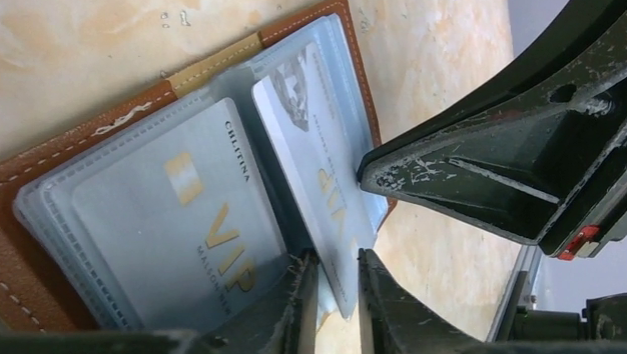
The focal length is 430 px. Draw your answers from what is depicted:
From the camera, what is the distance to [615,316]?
0.370m

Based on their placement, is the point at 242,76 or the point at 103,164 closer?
the point at 103,164

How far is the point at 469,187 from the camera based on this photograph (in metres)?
0.178

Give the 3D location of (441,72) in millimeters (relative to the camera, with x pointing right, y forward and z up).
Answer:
(94, 316, 76)

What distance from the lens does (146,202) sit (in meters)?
0.094

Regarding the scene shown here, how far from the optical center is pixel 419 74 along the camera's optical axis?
0.278 meters

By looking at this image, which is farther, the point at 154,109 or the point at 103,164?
the point at 154,109

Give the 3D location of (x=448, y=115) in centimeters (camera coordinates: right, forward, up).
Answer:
(5.4, 17.2, 2.5)

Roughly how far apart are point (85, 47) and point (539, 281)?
0.694 m

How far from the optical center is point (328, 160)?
0.158 m

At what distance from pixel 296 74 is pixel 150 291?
0.269 ft

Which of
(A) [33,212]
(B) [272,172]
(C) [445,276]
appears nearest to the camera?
(A) [33,212]

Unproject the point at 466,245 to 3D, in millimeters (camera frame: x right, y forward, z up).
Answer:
(124, 342, -56)

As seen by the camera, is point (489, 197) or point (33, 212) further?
point (489, 197)

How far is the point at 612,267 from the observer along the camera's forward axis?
2.164 feet

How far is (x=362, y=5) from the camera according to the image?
217 millimetres

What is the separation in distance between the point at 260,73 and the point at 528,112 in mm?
95

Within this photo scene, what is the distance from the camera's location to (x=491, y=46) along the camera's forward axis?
0.466 m

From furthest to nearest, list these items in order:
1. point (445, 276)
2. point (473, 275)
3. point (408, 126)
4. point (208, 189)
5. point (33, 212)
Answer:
point (473, 275)
point (445, 276)
point (408, 126)
point (208, 189)
point (33, 212)

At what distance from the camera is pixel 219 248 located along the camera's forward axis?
0.367 ft

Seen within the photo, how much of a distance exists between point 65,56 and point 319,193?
0.083 metres

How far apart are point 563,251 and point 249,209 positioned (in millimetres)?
133

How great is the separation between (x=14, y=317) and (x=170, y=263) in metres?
0.030
